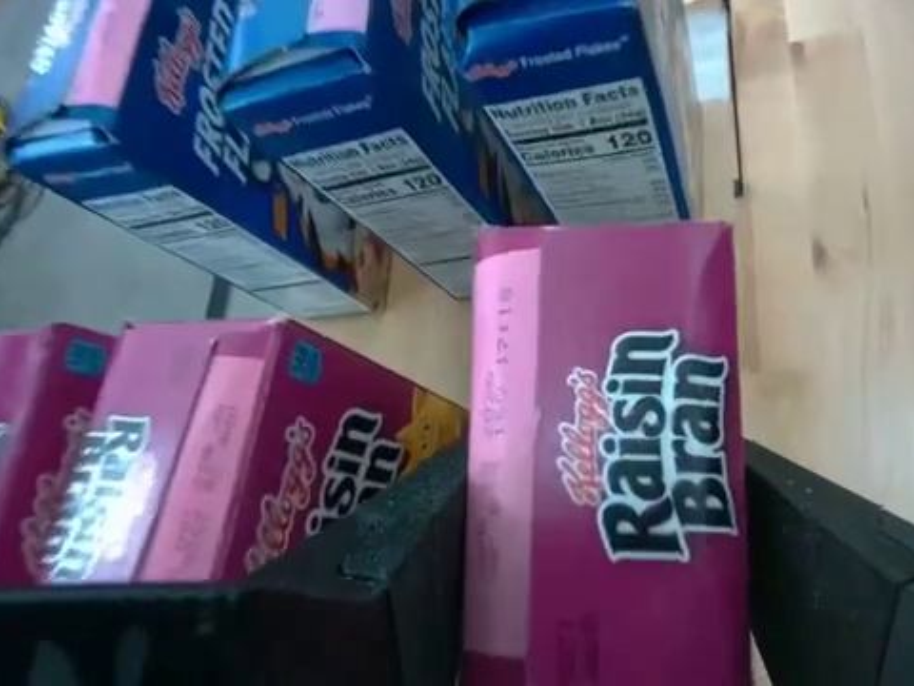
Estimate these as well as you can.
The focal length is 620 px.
Operator: hand lined up w/ the bright blue cardboard cereal box at (x=574, y=65) to within 5cm?
[A] Yes [B] No
Robot: B
Operator: How far should I advance the hand so its fingertips are level with the bright blue cardboard cereal box at (x=574, y=65)?
[A] 2.2cm [B] 4.1cm
Robot: B
Operator: Figure out the distance from the fingertips to the pink Raisin Bran box at (x=604, y=589).
[A] 1.8cm [B] 3.4cm
Robot: B
